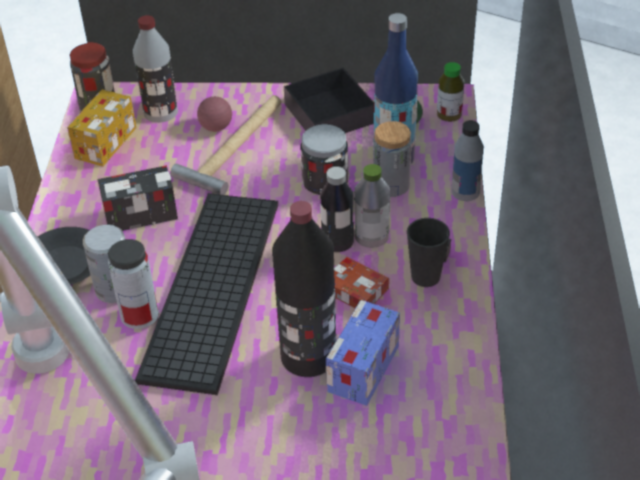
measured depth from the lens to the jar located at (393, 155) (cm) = 191
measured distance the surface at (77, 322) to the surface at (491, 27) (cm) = 241
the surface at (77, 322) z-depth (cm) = 146
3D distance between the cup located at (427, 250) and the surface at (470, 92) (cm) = 56
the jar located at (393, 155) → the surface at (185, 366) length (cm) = 52
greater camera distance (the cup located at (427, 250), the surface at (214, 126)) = surface at (214, 126)
